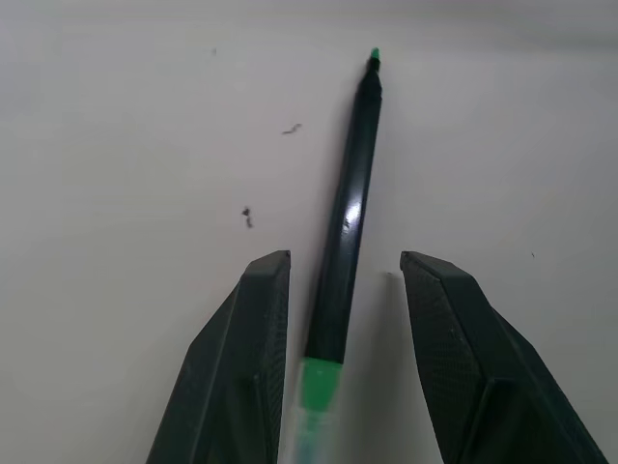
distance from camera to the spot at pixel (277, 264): 0.10 meters
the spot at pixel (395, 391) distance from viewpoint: 0.10 meters
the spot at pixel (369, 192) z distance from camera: 0.12 meters
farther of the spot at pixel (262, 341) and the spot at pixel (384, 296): the spot at pixel (384, 296)
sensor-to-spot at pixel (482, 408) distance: 0.06 meters
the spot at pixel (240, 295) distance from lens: 0.08 meters
